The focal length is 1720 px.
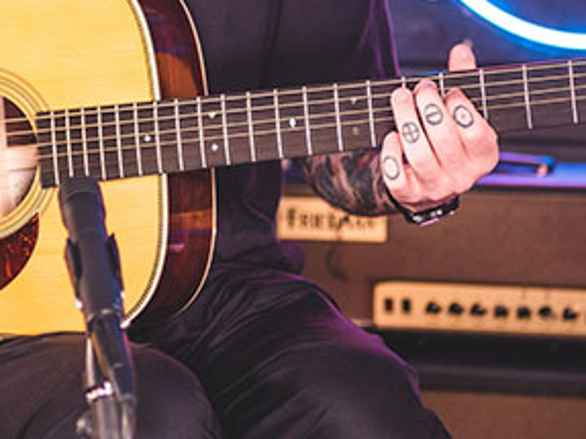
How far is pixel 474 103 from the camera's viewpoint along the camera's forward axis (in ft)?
6.14

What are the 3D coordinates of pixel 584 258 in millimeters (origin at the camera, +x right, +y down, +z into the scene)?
(476, 63, 2850)

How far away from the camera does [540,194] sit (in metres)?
2.85

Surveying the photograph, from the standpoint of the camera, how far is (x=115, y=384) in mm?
1348

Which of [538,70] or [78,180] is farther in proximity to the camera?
[538,70]

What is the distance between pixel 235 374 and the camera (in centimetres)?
196

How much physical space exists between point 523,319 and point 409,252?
0.73ft

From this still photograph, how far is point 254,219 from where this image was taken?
220 cm

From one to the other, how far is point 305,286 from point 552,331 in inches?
34.7

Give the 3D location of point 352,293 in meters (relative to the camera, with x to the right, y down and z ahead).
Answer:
(0.10, 0.13, 3.00)

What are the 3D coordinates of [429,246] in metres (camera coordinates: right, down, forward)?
(0.23, 0.04, 2.92)

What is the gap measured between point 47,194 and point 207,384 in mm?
294

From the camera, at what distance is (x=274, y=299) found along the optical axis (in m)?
2.07

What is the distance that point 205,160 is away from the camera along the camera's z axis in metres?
1.90

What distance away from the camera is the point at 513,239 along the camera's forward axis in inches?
113

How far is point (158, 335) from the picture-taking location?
2079 mm

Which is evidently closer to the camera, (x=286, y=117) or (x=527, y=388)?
(x=286, y=117)

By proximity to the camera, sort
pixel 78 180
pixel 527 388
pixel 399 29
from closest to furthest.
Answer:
pixel 78 180 → pixel 527 388 → pixel 399 29

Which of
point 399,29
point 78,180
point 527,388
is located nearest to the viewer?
point 78,180

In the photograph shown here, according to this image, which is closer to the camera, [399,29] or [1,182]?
[1,182]

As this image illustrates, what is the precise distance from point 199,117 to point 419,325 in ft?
3.82

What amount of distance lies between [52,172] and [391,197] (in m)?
0.40

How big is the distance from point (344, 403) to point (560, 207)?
110 centimetres
